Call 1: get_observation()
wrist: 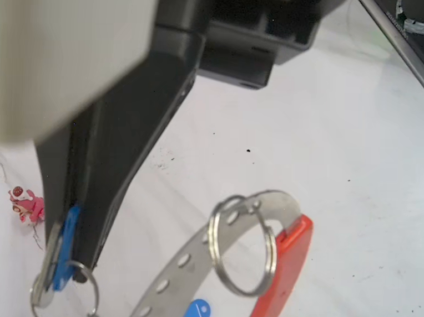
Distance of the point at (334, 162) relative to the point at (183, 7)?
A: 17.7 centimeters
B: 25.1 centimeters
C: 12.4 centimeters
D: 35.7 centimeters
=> D
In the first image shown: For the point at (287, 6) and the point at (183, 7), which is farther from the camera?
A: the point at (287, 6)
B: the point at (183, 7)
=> A
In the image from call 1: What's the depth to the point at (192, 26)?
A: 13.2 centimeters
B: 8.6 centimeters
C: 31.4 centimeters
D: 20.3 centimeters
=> B
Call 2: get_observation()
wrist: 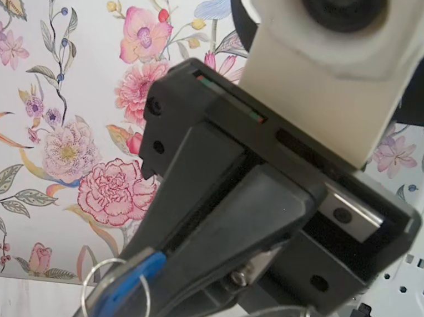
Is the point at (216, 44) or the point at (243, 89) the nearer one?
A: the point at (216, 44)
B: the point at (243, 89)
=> B
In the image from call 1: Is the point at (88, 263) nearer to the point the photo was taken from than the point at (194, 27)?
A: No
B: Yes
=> A
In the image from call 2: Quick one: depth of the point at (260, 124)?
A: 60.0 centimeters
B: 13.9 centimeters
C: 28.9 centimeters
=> B
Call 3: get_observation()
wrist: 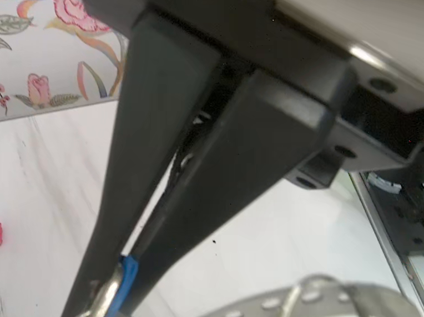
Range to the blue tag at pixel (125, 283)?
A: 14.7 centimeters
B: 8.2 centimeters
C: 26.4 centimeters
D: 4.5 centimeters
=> B
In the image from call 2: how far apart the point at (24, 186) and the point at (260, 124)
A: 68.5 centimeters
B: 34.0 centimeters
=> A
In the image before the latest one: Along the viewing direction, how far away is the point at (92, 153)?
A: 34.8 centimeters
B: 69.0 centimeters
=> B
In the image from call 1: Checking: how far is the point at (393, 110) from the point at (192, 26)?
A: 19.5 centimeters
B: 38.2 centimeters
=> B
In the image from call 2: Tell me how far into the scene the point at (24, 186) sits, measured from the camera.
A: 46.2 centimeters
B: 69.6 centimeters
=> B
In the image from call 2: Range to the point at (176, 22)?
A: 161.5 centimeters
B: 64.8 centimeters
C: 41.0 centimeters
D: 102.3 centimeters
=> B
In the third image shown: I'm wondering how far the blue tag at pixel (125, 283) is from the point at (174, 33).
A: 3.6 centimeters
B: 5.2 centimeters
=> B
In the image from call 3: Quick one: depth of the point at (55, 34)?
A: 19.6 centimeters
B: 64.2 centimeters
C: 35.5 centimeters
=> B
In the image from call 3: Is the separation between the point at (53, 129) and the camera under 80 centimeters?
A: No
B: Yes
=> B
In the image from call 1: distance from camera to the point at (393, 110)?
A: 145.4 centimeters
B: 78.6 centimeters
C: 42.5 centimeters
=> C
